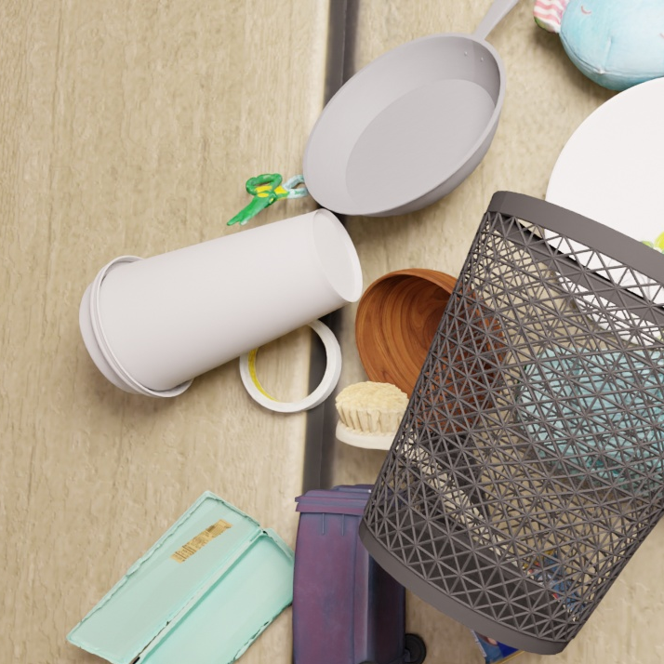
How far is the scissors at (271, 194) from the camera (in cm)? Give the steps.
Opposite edges: (226, 223), (305, 187)
True size parallel to the image plane ≈ 7.8 cm
Size in pixels = √((305 − 226)² + (223 − 187)²) = 87 px
Focal length ≈ 850 px
Distance = focal length × true size ÷ size in pixels = 850 × 7.8 ÷ 87 = 76.2 cm
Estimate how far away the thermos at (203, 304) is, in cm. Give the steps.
Opposite edges: (83, 341), (361, 275)
True size parallel to the image plane ≈ 24.7 cm
Size in pixels = √((361 − 83)² + (341 − 275)²) = 286 px
Distance = focal length × true size ÷ size in pixels = 850 × 24.7 ÷ 286 = 73.4 cm
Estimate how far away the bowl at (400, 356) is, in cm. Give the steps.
Opposite edges: (443, 272), (443, 433)
True size parallel to the image plane ≈ 13.9 cm
Size in pixels = 433 − 272 = 161 px
Distance = focal length × true size ÷ size in pixels = 850 × 13.9 ÷ 161 = 73.4 cm
